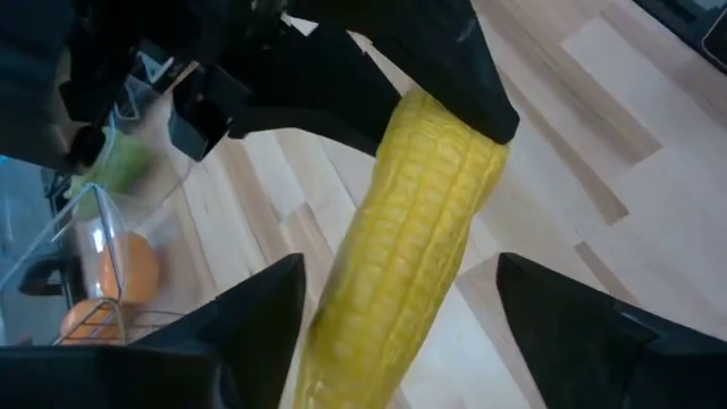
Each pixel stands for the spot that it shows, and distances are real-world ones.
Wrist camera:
As the crow flies, point (344, 141) to point (487, 59) is 5.5cm.
The distance from the camera to point (398, 27) comes out to 9.0cm.
Looking at point (344, 141) and point (487, 59), the one further back is point (344, 141).
The estimated distance from point (398, 27) to point (245, 19) is 5.4cm.
